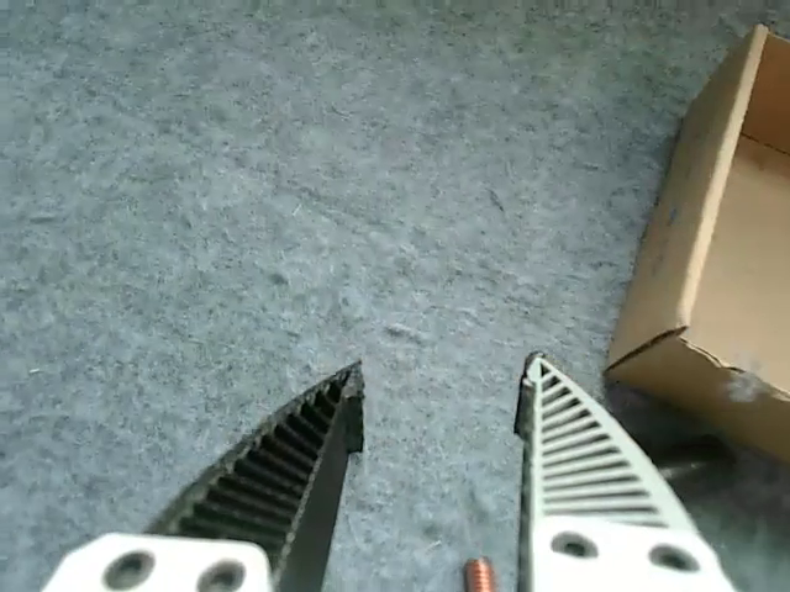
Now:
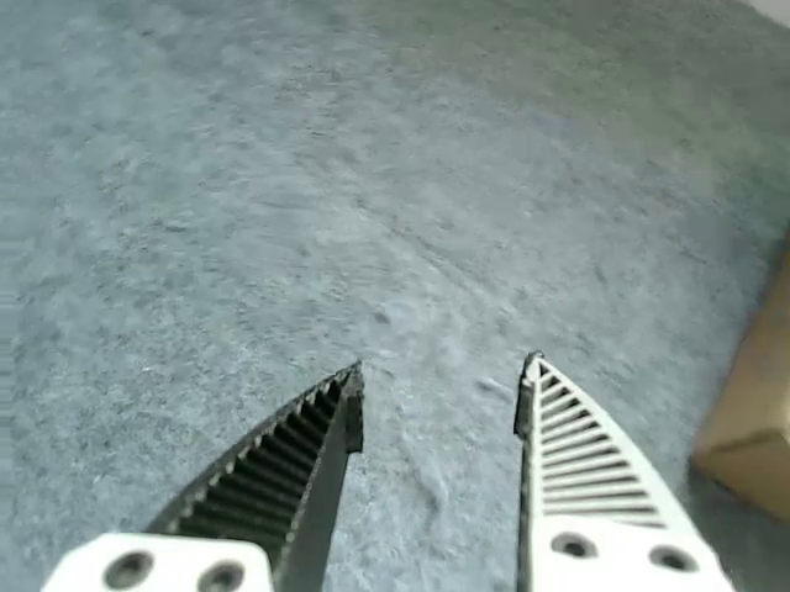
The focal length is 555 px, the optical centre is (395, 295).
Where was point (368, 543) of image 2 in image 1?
hidden
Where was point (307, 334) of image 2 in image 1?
[201, 308]
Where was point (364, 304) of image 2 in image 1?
[257, 267]
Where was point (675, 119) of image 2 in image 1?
[553, 27]
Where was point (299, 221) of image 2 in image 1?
[173, 192]
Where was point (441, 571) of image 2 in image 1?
[371, 520]
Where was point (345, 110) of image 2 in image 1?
[206, 65]
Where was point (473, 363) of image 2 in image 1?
[378, 309]
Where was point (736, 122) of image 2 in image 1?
[614, 22]
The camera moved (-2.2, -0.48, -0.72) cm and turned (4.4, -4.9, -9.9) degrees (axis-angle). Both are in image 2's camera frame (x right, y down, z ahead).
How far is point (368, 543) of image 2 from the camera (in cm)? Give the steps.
Same point in image 1: hidden, so can't triangulate
Depth ≈ 19.3 cm
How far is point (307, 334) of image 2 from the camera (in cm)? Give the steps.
Same point in image 1: (201, 308)
Lens distortion: small
Without the rotation = (201, 308) rotated by (-4.4, 4.9, 9.9) degrees = (249, 321)
Parallax in x = 249 - 307 = -58 px
Pixels from centre = 249 - 395 = -146 px
Depth = (focal length * move right - pixels from centre * move ahead) / parallax = (555 * (-2.2) - (-146) * (-0.72)) / (-58) = (-1221 - 105.12) / (-58) = -1326.12 / (-58) = 22.9 cm
